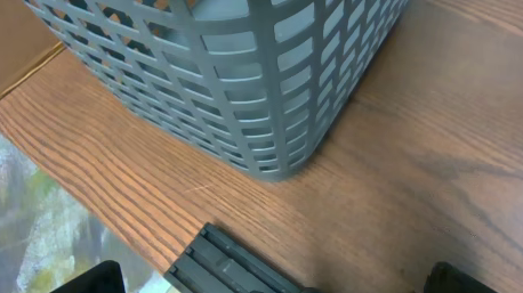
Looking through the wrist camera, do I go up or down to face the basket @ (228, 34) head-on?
up
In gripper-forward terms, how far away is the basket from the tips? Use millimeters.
about 111 mm
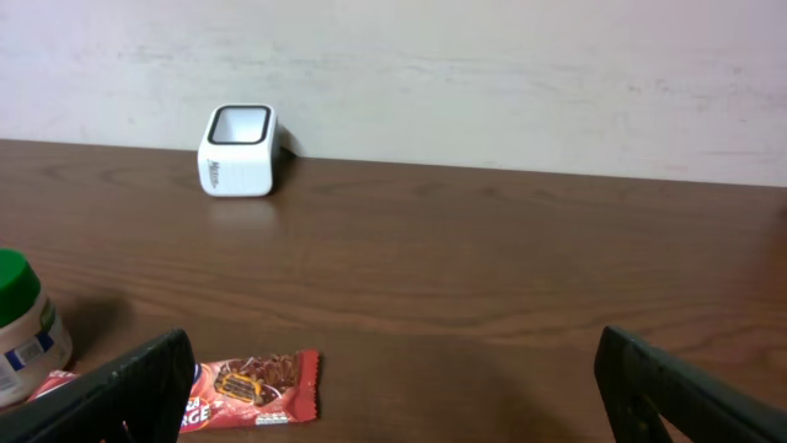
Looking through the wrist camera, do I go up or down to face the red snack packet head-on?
down
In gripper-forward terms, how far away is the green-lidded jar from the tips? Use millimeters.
about 124 mm
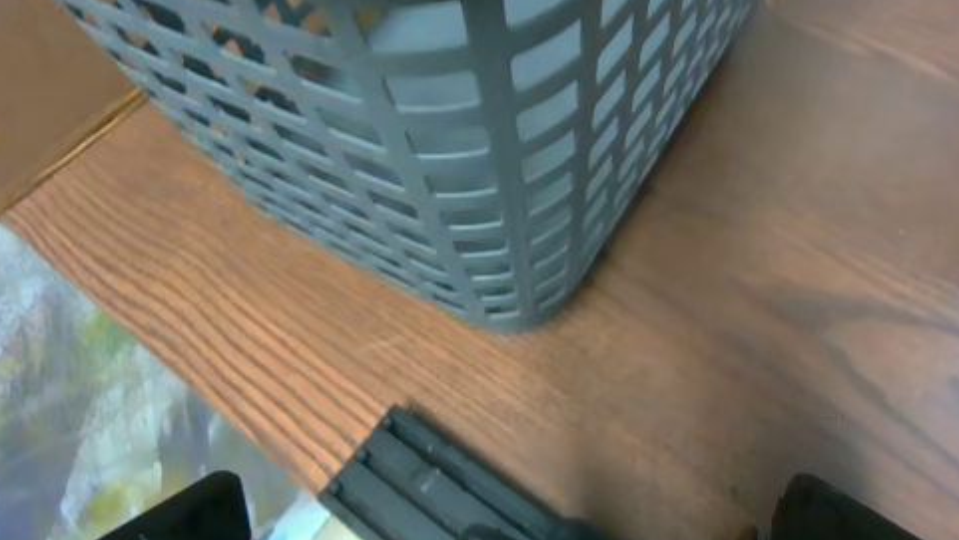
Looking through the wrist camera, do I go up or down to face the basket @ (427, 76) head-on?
up
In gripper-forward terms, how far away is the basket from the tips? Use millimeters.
about 107 mm
